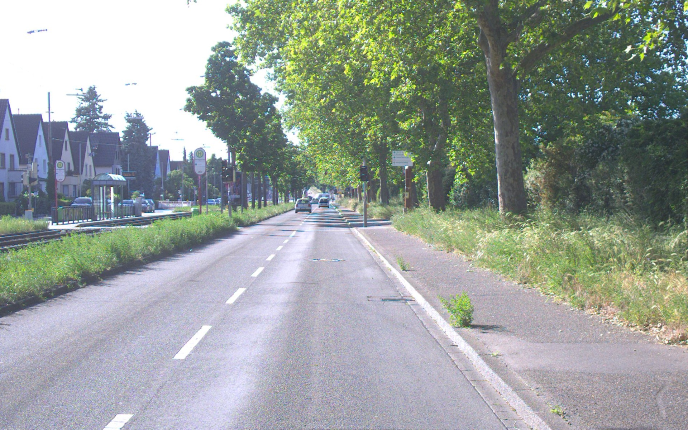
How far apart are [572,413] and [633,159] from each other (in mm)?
32246

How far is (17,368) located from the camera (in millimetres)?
11365

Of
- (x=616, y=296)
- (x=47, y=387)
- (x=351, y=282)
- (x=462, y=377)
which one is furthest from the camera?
(x=351, y=282)

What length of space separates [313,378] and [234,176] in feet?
166

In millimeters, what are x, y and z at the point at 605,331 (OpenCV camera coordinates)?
(2866, 1305, 13346)

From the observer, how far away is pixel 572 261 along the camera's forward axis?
16990 mm

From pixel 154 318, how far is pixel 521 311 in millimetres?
4747

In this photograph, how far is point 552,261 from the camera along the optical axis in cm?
1875

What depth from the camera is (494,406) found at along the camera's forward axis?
31.2 ft

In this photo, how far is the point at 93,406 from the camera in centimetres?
932

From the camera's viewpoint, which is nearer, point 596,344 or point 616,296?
point 596,344

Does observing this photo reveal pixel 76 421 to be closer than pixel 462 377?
Yes

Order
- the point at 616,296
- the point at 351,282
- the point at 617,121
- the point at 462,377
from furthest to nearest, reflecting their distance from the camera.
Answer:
the point at 617,121, the point at 351,282, the point at 616,296, the point at 462,377

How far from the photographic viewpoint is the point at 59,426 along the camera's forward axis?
8.45 metres

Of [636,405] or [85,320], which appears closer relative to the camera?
[636,405]

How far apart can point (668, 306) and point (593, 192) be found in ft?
120

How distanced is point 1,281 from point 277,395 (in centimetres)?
844

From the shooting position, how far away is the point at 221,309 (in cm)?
1736

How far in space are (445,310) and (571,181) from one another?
3770cm

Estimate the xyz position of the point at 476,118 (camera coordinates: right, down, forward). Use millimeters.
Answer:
(5666, -3878, 51846)

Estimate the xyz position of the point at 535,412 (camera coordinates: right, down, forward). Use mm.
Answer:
(1357, 1405, 8586)

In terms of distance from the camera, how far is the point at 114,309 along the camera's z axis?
17.4m

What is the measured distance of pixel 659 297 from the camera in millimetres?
12969
